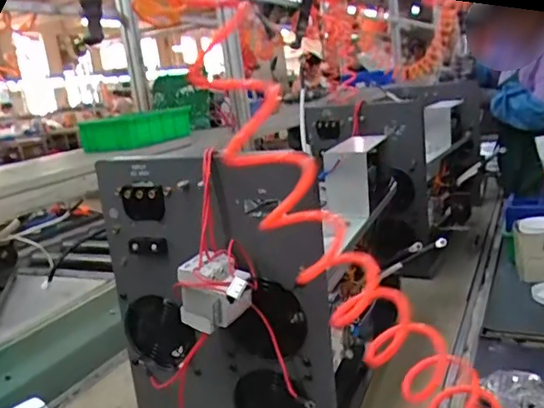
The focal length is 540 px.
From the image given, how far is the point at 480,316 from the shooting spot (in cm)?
107.9

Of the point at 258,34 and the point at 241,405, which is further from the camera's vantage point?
the point at 258,34

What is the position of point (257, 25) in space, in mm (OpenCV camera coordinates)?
(-72, -860, 2620)

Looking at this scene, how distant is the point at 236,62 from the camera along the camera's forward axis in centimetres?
171.0

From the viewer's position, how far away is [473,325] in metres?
1.042

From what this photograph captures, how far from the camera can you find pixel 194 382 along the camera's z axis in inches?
30.18

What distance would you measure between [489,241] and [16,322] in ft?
4.293

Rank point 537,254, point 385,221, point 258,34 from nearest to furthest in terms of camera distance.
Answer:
point 537,254, point 385,221, point 258,34

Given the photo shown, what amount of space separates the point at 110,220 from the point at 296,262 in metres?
0.274

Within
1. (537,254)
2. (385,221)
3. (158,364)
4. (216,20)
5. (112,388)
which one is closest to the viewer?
(158,364)

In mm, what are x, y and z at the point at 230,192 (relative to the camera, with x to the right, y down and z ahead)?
(-52, -14, 667)

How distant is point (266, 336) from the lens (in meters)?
0.701

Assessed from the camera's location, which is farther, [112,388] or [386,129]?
[386,129]

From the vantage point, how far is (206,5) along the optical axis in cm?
170.7

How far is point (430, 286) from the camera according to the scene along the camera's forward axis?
1225mm

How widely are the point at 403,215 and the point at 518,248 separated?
25.4 cm

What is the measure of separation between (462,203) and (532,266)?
594mm

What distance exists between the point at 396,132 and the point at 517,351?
0.602m

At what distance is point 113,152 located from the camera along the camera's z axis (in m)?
1.270

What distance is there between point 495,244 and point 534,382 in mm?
715

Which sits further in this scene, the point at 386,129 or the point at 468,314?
the point at 386,129

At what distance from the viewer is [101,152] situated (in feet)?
4.227

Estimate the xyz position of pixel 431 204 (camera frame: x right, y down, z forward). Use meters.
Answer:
(0.416, 0.001, 1.416)
